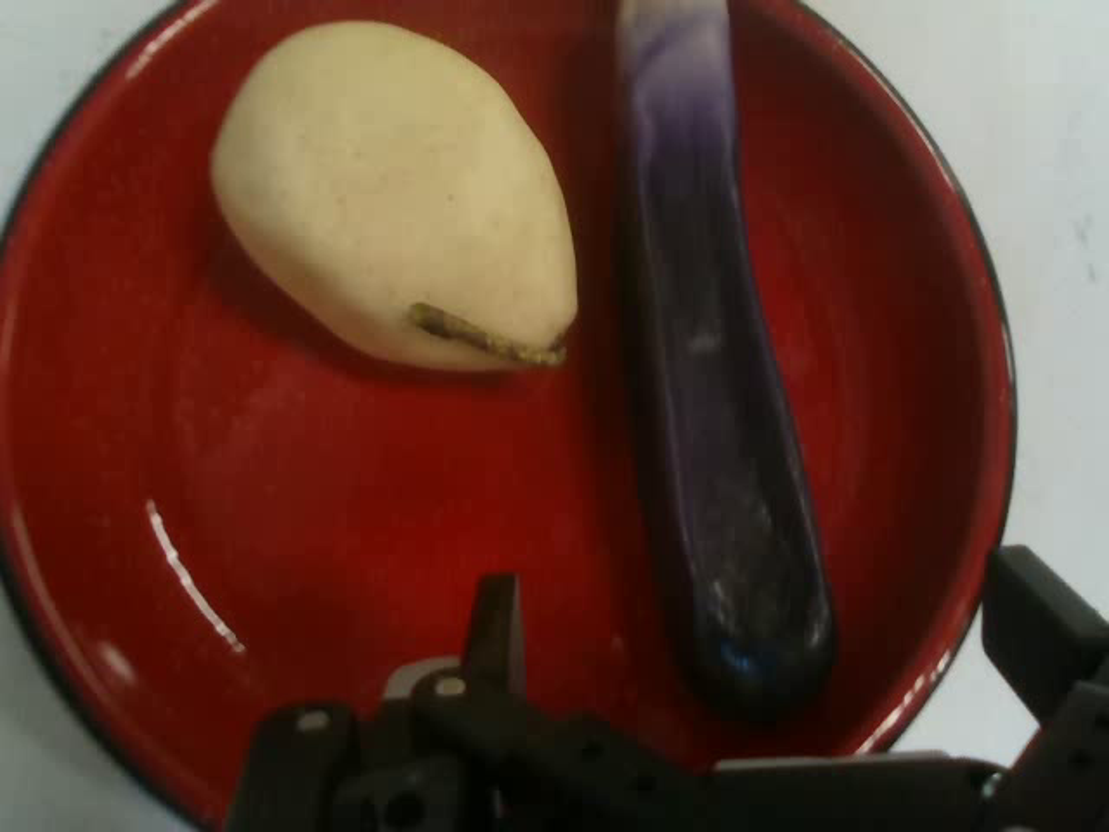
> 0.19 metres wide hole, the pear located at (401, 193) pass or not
yes
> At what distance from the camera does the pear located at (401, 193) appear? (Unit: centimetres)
About 22.9 centimetres.
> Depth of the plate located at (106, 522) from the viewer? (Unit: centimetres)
The depth is 25.0 centimetres.
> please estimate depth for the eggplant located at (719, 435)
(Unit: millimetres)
About 257 millimetres.
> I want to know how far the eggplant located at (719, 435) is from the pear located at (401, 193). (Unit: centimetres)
Straight line: 9.5 centimetres.
